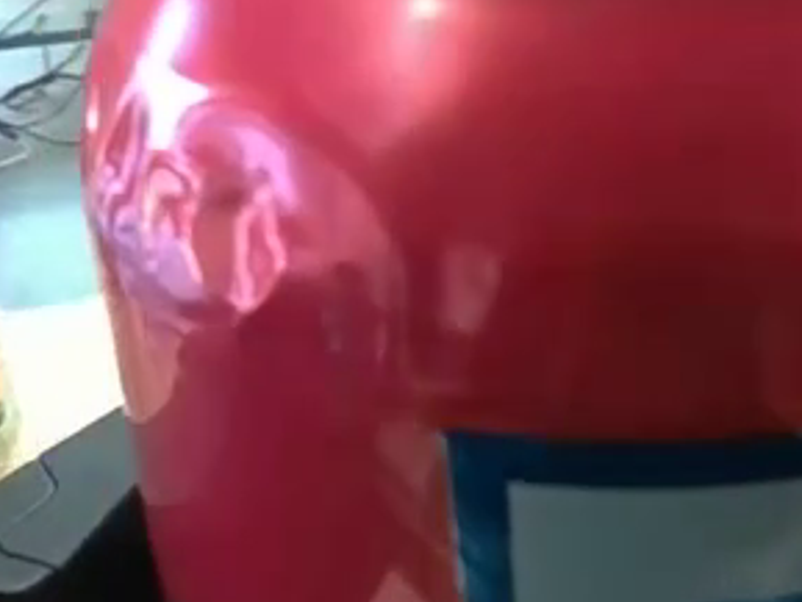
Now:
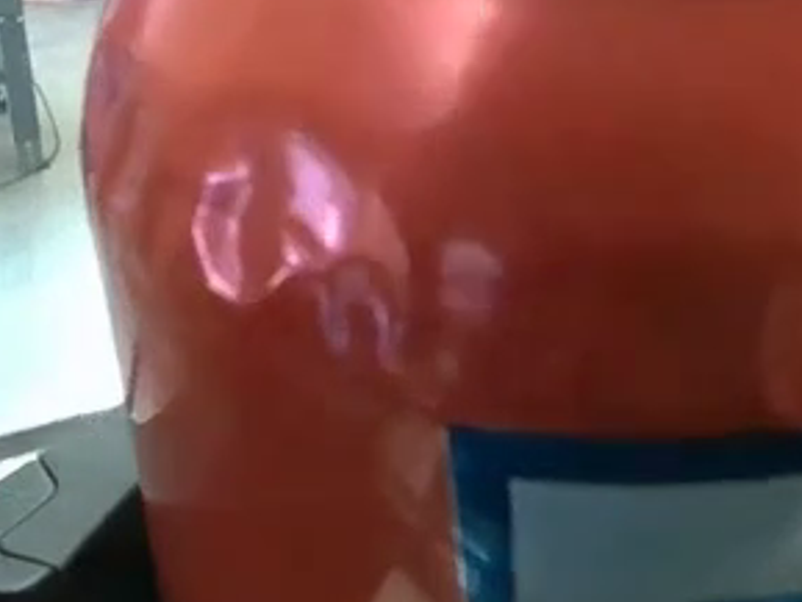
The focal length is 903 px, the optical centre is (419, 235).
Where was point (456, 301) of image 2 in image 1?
moved
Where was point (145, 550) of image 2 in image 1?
on the gripper
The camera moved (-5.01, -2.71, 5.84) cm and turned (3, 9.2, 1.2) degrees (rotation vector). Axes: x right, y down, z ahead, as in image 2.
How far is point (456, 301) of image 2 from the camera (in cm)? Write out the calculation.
Match in image 1: it moved, so can't triangulate
Depth by eye ≈ 4.7 cm
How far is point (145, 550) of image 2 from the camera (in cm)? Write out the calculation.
Match in image 1: it moves with the camera, so can't triangulate
Depth by eye ≈ 6.7 cm
